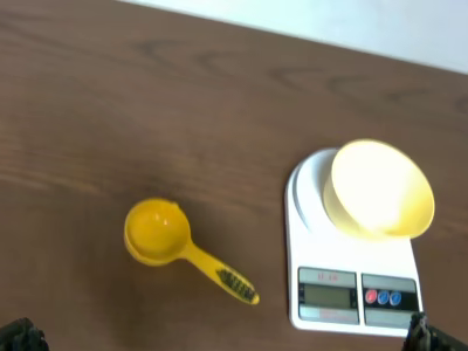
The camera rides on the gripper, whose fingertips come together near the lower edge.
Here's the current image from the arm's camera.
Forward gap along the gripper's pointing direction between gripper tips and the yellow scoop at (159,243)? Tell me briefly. It's 25.6 centimetres.
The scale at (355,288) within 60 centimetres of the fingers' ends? Yes
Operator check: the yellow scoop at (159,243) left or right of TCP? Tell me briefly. I'm going with left.
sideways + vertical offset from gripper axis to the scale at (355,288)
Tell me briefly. The gripper should go 13.6 centimetres right and 17.9 centimetres down.
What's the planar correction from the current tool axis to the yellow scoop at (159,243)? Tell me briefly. Move the gripper 6.7 centimetres left and 12.5 centimetres down.
